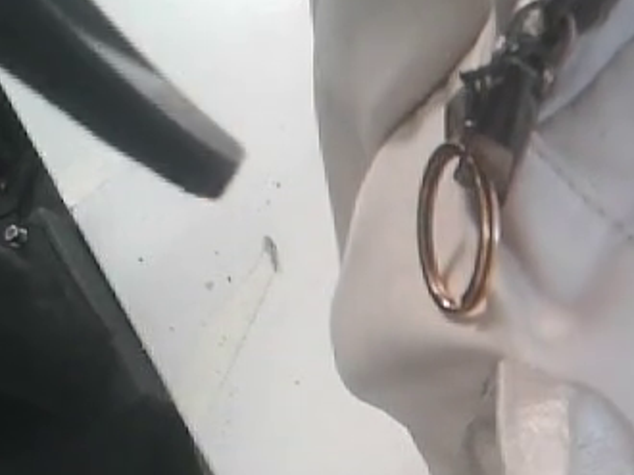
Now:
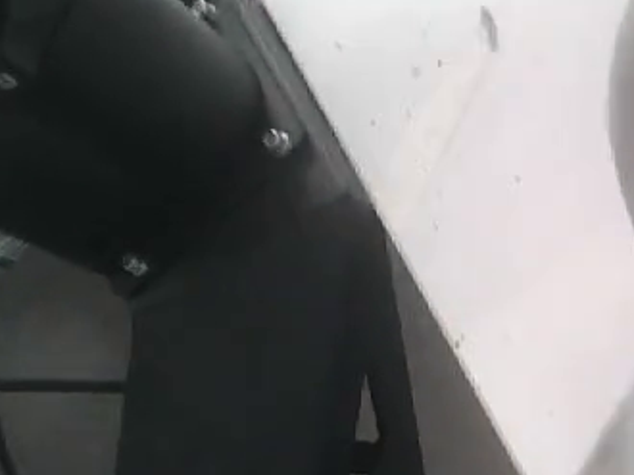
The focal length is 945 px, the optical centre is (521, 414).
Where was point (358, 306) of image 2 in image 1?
out of view
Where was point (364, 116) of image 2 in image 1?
[164, 321]
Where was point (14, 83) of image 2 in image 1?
out of view
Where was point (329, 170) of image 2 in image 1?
[131, 377]
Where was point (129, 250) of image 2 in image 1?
out of view
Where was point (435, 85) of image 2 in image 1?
[225, 298]
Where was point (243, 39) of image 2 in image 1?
[50, 255]
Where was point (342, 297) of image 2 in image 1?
out of view
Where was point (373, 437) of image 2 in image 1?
out of view
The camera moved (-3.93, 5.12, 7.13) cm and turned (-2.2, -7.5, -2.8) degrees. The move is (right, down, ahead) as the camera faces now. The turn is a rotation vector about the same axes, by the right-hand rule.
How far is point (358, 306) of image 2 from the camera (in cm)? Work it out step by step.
Same point in image 1: out of view, so can't triangulate
Depth ≈ 36.8 cm
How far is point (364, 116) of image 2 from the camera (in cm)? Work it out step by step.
Same point in image 1: (164, 321)
Lens distortion: small
Corrected for the turn = (164, 321) rotated by (2.2, 7.5, 2.8) degrees = (304, 275)
Shift in y = 275 − 116 = 159 px
Pixels from centre = 275 − 414 = -139 px
Depth = (focal length × move down − pixels from centre × move ahead) ÷ shift = (945 × 5.12 − (-139) × 7.13) ÷ 159 = (4838.4 − (-991.07)) ÷ 159 = 5829.47 ÷ 159 = 36.7 cm
